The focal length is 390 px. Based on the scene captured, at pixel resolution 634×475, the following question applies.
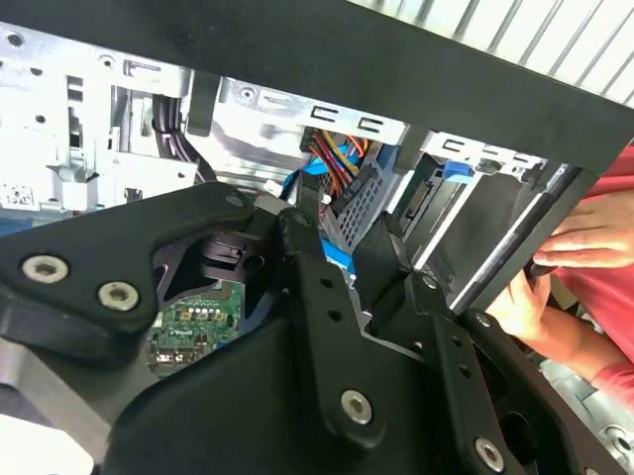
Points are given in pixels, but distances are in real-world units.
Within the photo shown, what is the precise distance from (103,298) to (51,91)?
0.114 metres

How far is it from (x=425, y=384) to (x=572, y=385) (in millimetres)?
2880

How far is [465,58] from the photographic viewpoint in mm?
158

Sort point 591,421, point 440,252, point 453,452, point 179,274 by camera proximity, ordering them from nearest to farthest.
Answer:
point 453,452, point 179,274, point 440,252, point 591,421

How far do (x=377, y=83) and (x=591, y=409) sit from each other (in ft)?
9.785

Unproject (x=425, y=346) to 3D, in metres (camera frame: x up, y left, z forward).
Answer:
(-0.027, -0.026, 0.093)

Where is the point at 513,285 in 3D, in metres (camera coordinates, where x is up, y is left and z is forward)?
(-0.066, -0.264, 0.521)

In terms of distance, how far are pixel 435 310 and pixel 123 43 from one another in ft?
0.419

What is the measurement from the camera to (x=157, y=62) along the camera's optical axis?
13.4 cm

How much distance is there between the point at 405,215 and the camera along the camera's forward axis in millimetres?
238

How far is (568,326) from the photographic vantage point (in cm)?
73.0

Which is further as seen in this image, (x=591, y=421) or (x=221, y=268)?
(x=591, y=421)

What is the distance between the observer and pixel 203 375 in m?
0.064

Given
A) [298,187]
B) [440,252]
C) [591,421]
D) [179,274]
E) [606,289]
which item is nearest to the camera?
[179,274]

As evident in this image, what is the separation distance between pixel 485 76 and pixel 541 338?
0.663 metres

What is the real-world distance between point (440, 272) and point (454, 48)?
20.8 cm

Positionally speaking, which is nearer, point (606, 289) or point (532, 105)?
point (532, 105)

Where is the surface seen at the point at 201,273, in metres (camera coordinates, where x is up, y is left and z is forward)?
(-0.010, 0.029, 0.102)

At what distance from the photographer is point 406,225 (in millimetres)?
240

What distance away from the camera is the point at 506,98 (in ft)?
0.572

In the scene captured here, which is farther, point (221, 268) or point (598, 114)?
point (598, 114)

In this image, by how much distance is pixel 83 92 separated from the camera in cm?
14.1

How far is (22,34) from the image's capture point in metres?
0.120
